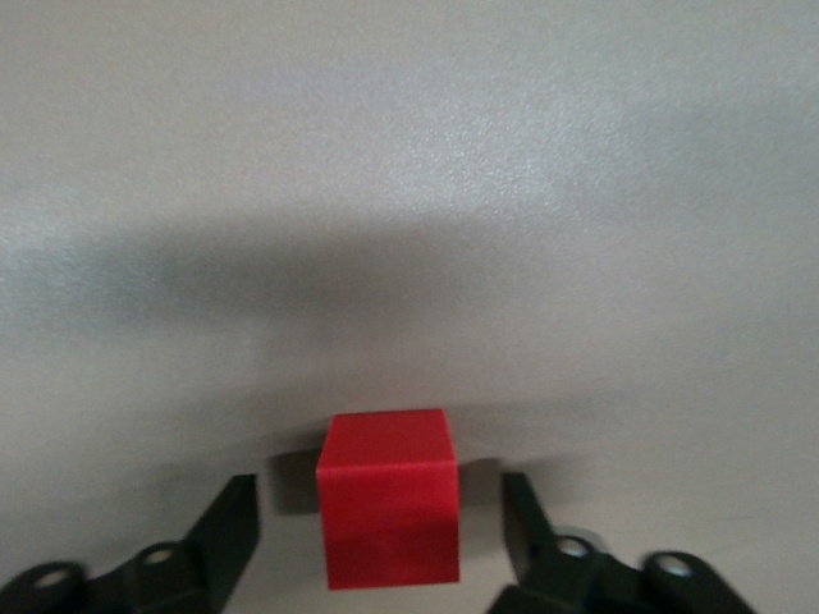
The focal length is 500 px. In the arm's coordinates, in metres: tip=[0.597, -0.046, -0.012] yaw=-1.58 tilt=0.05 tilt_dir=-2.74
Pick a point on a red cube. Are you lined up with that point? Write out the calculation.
Red cube: at (388, 495)
Spot straight below the gripper: (380, 489)
Gap right in the picture ≈ 0.004 m
Gap up in the picture ≈ 0.019 m
Picture right, in the arm's axes = (cos(yaw), sin(yaw)) = (cos(-1.58), sin(-1.58)) = (-0.009, -1.000)
Picture up, in the arm's axes = (-sin(yaw), cos(yaw)) = (1.000, -0.009)
Move = gap right * picture right + gap up * picture up = 0.004 * (-0.009, -1.000) + 0.019 * (1.000, -0.009) = (0.019, -0.004) m
Target = tip + move = (0.597, -0.046) + (0.019, -0.004) = (0.616, -0.050) m
Distance to move = sqrt(0.019^2 + (-0.004)^2) = 0.019 m
Lined up (within 0.02 m)? 0.019 < 0.02, so yes
